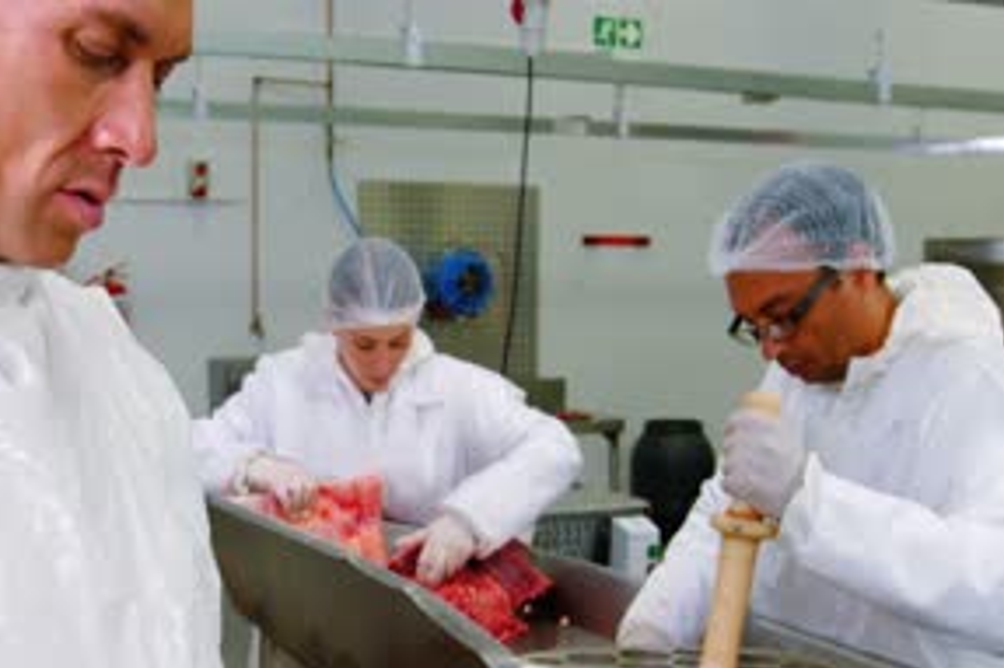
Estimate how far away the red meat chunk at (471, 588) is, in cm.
213.7
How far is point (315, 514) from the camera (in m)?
2.207
